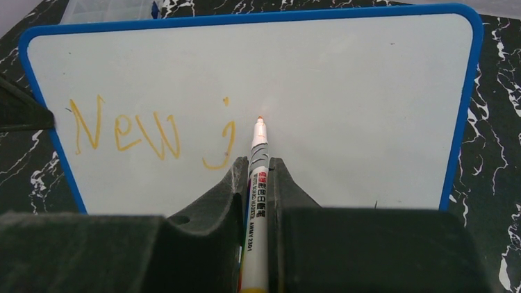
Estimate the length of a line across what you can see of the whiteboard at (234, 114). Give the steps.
Physical span ~ 28.5 cm
Edges: (56, 122), (467, 105)
Span in pixels = sqrt((467 - 56)**2 + (122 - 105)**2) = 411 px
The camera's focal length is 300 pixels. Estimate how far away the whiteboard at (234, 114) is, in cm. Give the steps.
Distance = focal length * physical span / span in pixels = 300 * 28.5 / 411 = 20.8 cm
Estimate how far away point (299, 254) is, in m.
0.03
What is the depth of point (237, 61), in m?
0.19
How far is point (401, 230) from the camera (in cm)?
3.3
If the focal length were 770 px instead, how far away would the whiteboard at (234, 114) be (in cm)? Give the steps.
Distance = focal length * physical span / span in pixels = 770 * 28.5 / 411 = 53.4 cm
